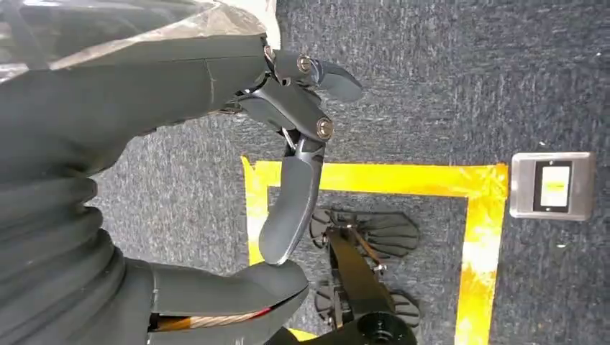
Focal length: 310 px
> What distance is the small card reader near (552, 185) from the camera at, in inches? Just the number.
21.2
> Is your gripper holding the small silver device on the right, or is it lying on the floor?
The silver device is lying on the floor, not held by your gripper.
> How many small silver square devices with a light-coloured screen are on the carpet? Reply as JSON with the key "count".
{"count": 1}
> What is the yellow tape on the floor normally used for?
Marking out an area
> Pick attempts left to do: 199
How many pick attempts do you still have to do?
199 pick attempts
